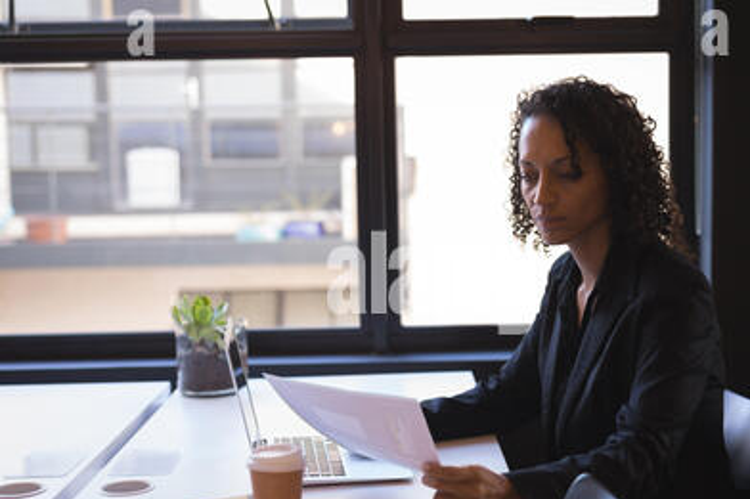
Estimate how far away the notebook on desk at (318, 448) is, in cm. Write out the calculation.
Edges: (232, 330), (410, 480)
True size ≈ 41.1 cm
Size in the image = √((410 − 232)² + (480 − 330)²) = 233 px
Focal length ≈ 970 px
Depth = focal length × true size ÷ size in the image = 970 × 41.1 ÷ 233 = 171.1 cm
